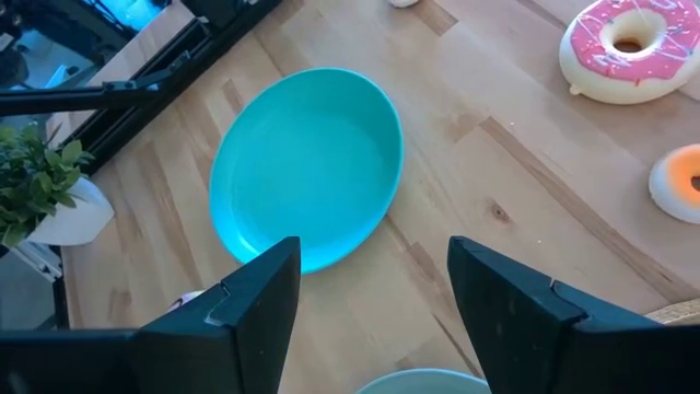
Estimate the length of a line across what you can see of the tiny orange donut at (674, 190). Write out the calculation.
True size ≈ 4.0 cm
Opposite edges: (674, 150), (674, 216)
Apparent size = 216 - 150 = 66 px
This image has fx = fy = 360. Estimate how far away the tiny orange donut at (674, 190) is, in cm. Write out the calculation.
Distance from the camera = focal length × true size / apparent size = 360 × 4.0 / 66 = 21.8 cm
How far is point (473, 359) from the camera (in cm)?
24.0
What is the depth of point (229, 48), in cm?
45.3
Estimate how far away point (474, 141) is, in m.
0.288
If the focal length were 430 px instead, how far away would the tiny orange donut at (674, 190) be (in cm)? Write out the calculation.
Distance from the camera = focal length × true size / apparent size = 430 × 4.0 / 66 = 26.1 cm
